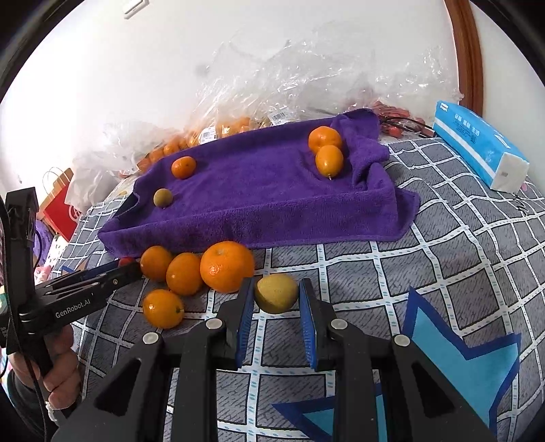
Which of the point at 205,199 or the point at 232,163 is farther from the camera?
the point at 232,163

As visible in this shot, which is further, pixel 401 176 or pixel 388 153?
pixel 401 176

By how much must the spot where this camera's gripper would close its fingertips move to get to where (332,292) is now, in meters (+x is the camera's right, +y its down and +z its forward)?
(0.036, 0.004, 0.002)

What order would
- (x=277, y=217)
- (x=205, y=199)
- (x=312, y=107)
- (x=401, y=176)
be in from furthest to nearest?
(x=312, y=107) → (x=205, y=199) → (x=401, y=176) → (x=277, y=217)

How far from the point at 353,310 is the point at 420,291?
49mm

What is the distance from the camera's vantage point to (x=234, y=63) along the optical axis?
1.004 feet

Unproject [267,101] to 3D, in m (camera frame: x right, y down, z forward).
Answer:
(-0.017, -0.243, 0.337)

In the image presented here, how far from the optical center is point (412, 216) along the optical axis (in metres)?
0.158

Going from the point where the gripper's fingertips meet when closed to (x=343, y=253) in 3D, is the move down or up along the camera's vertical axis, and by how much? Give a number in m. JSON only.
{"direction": "up", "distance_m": 0.020}

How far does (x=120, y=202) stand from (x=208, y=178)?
0.772 ft

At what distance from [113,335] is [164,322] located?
0.076m

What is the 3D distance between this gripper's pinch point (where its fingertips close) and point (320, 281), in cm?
3.2

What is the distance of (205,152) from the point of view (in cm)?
32.2

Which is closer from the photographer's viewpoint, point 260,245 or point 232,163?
point 260,245

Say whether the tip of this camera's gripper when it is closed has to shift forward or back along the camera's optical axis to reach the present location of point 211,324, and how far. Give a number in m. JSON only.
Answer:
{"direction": "back", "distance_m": 0.058}

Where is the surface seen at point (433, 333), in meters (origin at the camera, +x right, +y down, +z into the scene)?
(0.096, 0.062, 0.090)

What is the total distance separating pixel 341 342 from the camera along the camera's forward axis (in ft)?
0.212

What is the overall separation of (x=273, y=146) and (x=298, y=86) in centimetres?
11.9

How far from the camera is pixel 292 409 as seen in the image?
3.18 inches

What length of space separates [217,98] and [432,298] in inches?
18.70

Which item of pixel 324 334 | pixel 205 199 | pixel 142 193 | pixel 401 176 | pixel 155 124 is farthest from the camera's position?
pixel 155 124

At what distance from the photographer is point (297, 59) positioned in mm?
258

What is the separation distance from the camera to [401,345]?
5.7 cm

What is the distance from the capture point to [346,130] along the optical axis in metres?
0.239

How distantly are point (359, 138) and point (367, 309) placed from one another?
0.601 feet

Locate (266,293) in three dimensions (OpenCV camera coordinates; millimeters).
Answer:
(-5, 32, 106)

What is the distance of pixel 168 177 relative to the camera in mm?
322
